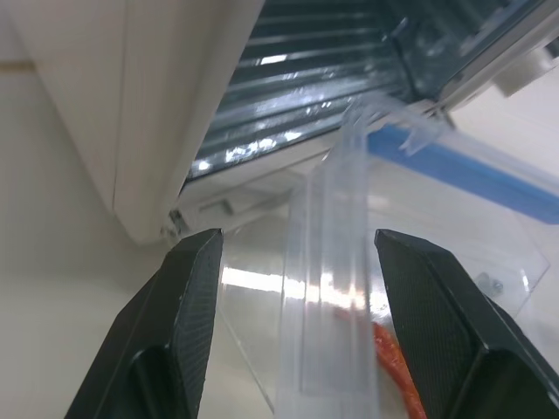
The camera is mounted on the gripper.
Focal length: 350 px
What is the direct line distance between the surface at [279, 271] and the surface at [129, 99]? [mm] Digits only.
104
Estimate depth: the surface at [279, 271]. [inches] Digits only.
6.6
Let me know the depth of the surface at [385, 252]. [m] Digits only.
0.092
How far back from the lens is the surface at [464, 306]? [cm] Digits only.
6.2
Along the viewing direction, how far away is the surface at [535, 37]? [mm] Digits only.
204
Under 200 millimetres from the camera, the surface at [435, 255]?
Yep
